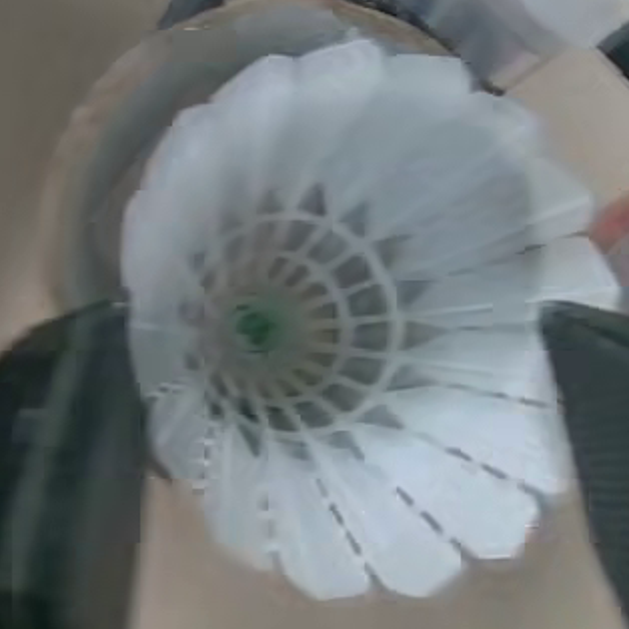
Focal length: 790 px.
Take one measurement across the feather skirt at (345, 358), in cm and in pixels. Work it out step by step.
True size ~ 7.7 cm
Endpoints: (328, 598), (368, 38)
Size in the image = sqrt((368 - 328)**2 + (598 - 38)**2) = 561 px
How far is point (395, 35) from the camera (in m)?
0.14
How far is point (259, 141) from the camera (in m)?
0.12
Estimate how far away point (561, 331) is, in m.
0.09
